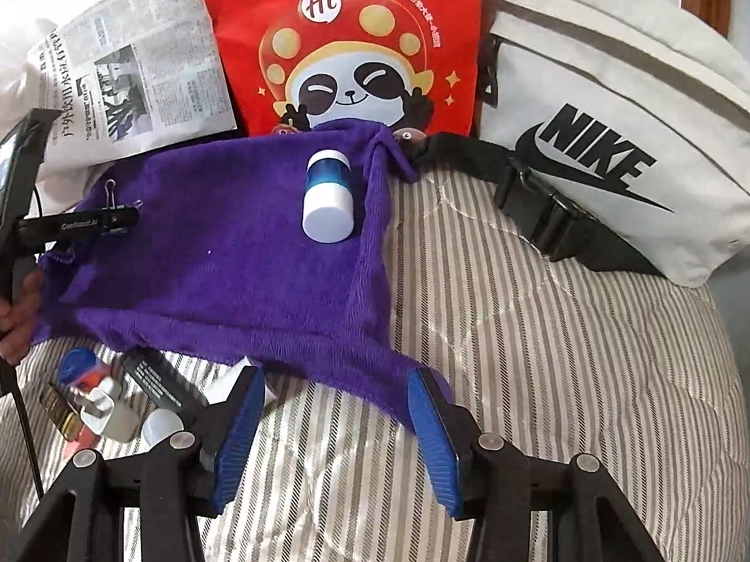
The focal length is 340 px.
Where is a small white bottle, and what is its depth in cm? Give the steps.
Location: (327, 221)
Endpoints: (305, 196), (352, 196)
Size in pixels = 352 - 305 = 47 px
Physical size ~ 3.3 cm
Depth = focal length * physical size / size in pixels = 340 * 3.3 / 47 = 23.9 cm
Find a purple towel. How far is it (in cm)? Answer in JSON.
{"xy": [219, 274], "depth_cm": 24.8}
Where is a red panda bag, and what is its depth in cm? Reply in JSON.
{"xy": [340, 13], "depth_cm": 20.8}
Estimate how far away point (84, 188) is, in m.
0.370
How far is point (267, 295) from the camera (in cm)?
23.0
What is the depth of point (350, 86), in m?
0.259
